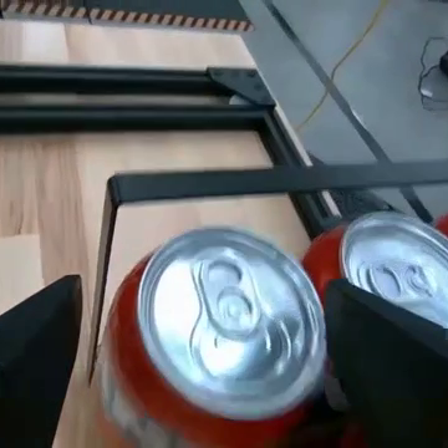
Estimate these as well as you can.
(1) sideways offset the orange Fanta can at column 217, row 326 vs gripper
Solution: 0.2 cm to the right, more or less.
